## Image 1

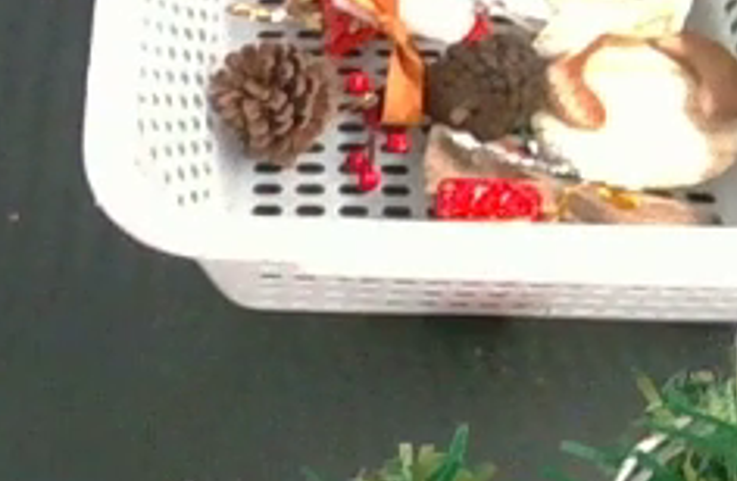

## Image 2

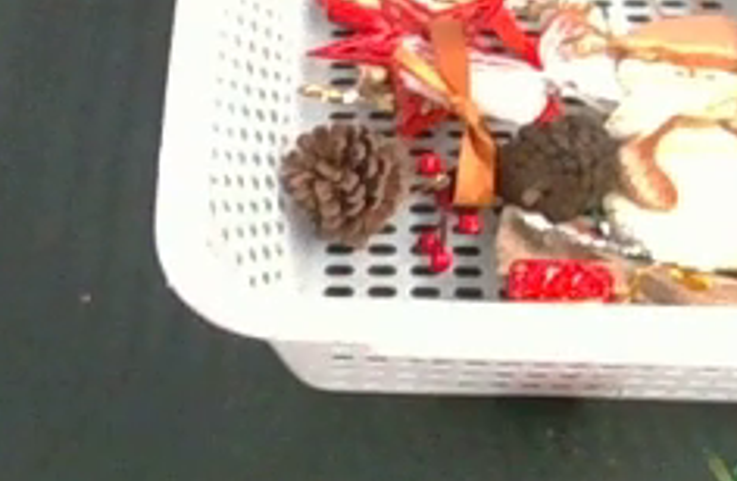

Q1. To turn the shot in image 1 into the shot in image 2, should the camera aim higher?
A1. Yes.

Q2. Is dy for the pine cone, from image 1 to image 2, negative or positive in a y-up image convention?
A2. Negative.

